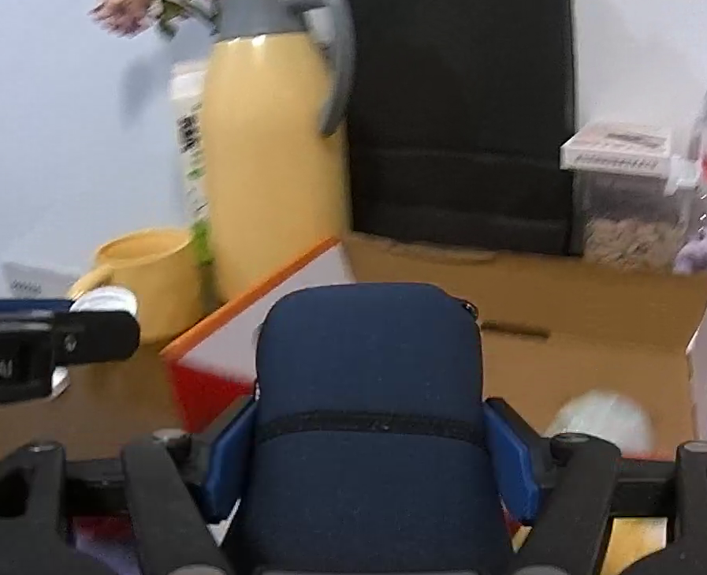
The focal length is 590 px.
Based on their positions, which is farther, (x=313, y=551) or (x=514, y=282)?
(x=514, y=282)

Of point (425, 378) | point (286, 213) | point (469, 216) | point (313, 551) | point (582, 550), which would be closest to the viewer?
point (582, 550)

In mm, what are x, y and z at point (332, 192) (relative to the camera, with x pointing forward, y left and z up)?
(536, 20, 88)

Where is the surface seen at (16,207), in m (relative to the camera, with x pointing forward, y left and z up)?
(1.148, 0.756, 0.172)

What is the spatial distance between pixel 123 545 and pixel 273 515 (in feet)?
0.72

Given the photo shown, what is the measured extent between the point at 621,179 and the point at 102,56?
0.84 meters

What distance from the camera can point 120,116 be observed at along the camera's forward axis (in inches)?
35.88

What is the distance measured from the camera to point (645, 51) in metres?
0.54

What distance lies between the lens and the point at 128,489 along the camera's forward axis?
78 mm

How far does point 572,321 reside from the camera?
1.500 feet

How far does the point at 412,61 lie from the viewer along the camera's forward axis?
0.57 meters

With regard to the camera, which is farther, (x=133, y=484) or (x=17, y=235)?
(x=17, y=235)

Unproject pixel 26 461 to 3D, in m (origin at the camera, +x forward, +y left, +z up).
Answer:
(0.080, 0.052, -0.028)

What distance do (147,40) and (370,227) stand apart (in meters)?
0.51

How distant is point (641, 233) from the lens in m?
0.50

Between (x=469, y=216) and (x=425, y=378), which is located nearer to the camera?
(x=425, y=378)

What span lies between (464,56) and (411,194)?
0.16 m

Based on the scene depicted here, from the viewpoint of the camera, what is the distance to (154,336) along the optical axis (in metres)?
0.51

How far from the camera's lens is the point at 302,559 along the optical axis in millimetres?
89

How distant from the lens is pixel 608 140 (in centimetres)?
49.6

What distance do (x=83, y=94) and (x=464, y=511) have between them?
1.05m

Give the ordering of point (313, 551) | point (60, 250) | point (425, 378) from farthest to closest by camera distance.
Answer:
point (60, 250) → point (425, 378) → point (313, 551)

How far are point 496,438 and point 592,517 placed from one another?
0.04 metres
